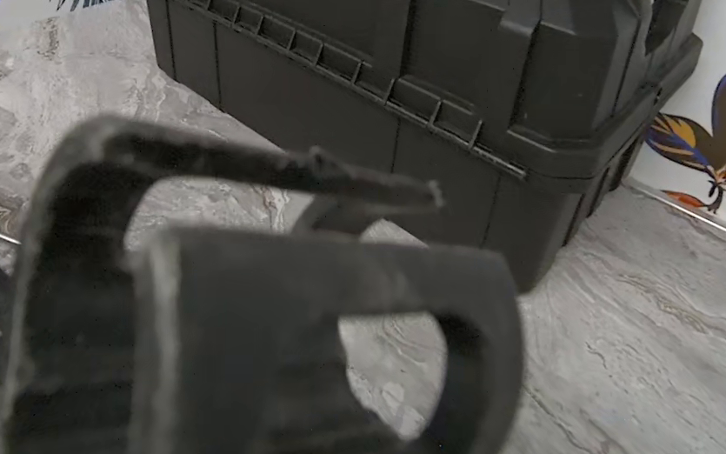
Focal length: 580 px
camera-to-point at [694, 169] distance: 497 millimeters
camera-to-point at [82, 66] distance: 554 millimeters
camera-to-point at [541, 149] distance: 308 millimeters
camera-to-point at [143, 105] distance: 511 millimeters
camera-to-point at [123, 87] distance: 531 millimeters
